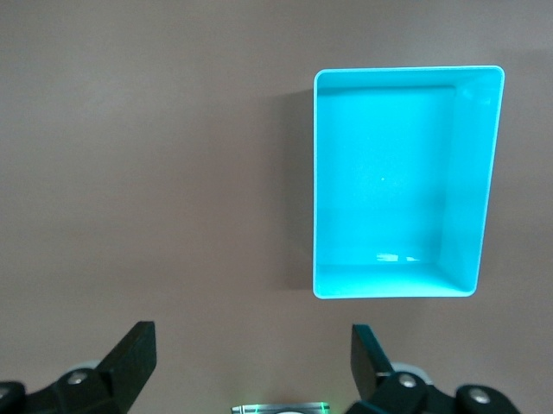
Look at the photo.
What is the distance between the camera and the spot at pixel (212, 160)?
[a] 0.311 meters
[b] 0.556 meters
b
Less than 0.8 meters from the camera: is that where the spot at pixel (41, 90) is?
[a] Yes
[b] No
a
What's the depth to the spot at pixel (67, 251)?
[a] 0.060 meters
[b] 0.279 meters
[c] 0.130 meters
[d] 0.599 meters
d
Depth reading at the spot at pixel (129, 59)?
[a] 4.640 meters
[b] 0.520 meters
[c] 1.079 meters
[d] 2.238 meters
b
